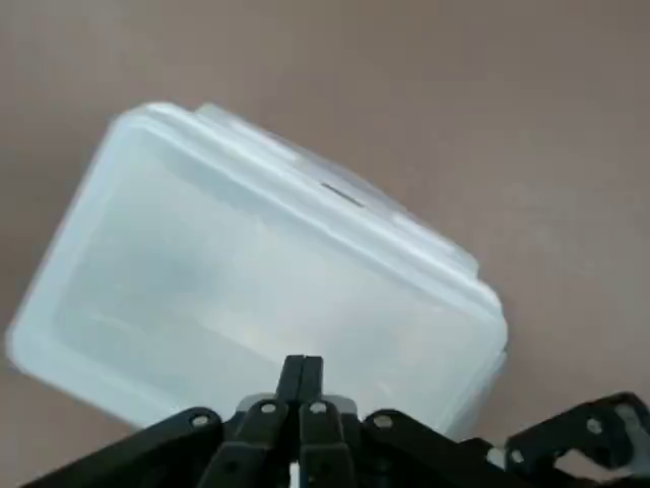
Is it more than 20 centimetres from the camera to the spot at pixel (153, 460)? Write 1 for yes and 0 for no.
0
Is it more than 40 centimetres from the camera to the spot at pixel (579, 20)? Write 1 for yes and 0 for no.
0
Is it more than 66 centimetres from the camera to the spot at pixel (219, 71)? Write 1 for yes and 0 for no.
0
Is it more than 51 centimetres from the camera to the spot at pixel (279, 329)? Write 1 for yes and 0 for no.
0
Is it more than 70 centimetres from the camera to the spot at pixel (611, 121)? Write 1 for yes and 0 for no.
0
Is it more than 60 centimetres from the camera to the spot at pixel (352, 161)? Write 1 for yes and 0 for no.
0
